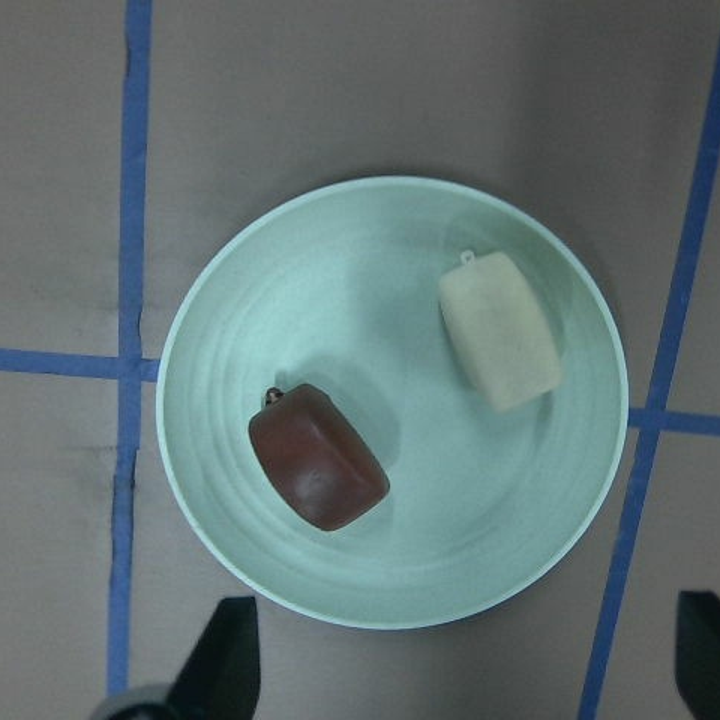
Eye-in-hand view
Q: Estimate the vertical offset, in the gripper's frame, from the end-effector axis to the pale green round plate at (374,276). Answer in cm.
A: The gripper should go 8.0 centimetres up.
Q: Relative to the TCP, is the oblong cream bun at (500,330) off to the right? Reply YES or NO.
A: YES
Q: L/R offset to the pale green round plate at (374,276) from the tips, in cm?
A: Close to 2.8 centimetres to the left.
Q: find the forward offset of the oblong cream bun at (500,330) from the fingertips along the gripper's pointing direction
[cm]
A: It's 12.7 centimetres.
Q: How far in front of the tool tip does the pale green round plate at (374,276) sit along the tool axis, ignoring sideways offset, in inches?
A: Estimated 6.0 inches.
